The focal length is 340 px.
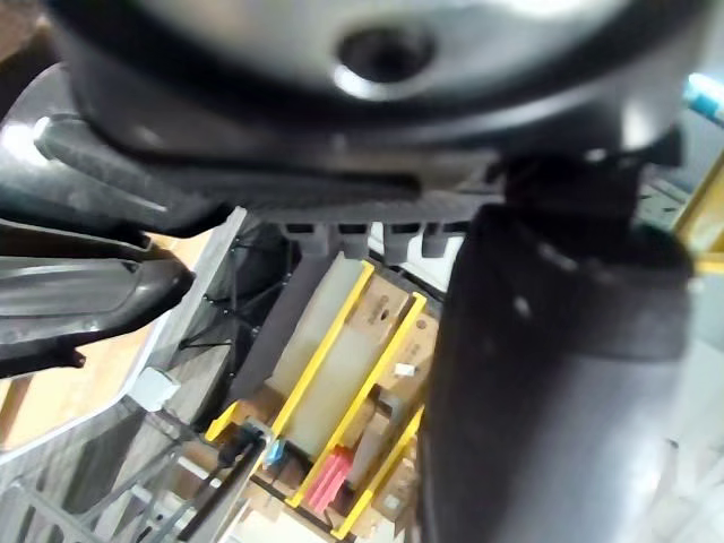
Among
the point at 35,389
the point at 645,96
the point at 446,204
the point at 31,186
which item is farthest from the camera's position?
the point at 35,389

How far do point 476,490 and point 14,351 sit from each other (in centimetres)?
45.7

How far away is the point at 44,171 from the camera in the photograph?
0.263 m

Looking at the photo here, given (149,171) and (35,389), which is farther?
(35,389)

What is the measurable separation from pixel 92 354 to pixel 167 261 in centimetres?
18.0

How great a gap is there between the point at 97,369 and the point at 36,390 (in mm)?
93

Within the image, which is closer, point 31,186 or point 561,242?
point 561,242

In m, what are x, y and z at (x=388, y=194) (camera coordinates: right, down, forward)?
(0.002, -0.018, 0.063)

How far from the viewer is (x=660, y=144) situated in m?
0.046

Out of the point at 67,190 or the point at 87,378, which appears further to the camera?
the point at 87,378

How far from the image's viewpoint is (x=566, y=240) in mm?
46

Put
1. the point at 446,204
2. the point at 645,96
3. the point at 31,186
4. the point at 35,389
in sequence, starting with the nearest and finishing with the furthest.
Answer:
the point at 645,96 < the point at 446,204 < the point at 31,186 < the point at 35,389

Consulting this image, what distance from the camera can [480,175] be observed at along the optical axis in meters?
0.054

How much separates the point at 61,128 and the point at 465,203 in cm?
33.6

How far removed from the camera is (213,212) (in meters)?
0.473

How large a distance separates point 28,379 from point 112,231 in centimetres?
21.7

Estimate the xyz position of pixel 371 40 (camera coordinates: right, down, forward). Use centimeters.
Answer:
(-0.1, -2.9, 3.9)

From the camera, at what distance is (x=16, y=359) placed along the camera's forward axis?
327mm

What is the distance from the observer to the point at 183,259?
49.3cm

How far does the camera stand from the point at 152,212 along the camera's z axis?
390 millimetres

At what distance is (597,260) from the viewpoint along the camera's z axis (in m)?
0.043

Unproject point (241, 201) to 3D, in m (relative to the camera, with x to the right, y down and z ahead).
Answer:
(-0.027, -0.017, 0.066)

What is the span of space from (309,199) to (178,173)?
22 millimetres
